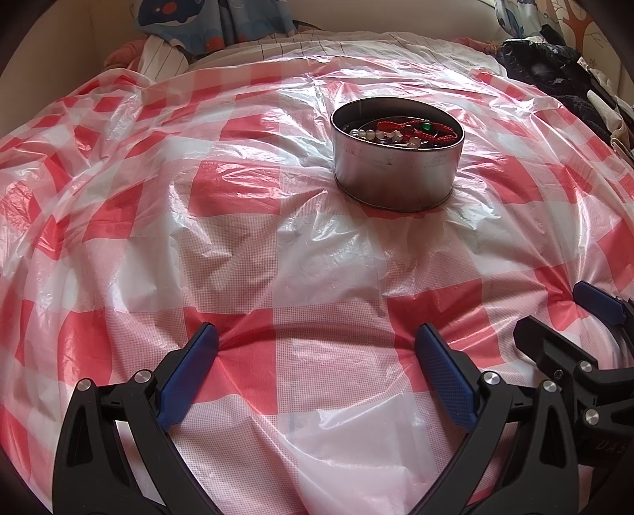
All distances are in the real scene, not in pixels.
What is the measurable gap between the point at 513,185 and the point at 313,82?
0.29 metres

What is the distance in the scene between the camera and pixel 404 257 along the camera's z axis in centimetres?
12.4

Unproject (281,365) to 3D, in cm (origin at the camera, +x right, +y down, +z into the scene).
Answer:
(-1.4, 4.4, 9.5)

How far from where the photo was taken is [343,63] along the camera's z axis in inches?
14.15

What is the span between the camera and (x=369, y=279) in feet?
0.38

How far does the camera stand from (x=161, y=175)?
138 mm

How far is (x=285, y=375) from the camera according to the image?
0.301 feet

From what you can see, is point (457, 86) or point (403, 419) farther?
point (457, 86)

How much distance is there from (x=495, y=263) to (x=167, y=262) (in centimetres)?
18.3

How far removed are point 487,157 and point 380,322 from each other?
184mm

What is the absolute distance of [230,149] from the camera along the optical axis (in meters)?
0.17

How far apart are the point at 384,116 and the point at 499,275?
15.6 centimetres

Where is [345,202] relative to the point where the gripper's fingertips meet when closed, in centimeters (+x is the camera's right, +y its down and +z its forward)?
(1.9, -7.0, 2.0)

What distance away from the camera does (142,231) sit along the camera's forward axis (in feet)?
0.41

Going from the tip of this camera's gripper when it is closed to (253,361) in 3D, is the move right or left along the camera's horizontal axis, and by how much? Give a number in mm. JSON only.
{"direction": "left", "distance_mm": 26}

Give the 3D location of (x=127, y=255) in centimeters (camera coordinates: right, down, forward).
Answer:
(-11.7, -0.2, 12.0)

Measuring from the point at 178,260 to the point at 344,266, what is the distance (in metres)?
0.09

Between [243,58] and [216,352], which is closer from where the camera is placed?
[216,352]

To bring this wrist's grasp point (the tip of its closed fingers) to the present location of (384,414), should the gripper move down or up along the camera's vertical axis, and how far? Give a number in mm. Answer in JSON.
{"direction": "down", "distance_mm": 27}

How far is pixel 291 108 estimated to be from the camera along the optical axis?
0.23 m

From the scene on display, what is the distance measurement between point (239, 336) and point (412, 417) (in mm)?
83

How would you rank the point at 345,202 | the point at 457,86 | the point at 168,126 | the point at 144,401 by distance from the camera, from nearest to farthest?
the point at 144,401
the point at 345,202
the point at 168,126
the point at 457,86

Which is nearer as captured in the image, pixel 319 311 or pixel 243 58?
pixel 319 311

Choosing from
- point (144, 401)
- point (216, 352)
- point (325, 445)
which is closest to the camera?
point (144, 401)

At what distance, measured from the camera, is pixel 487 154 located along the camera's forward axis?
0.17 m

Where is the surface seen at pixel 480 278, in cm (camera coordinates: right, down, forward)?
(9.1, 1.1, 11.2)

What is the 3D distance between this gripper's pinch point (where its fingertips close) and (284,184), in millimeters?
88
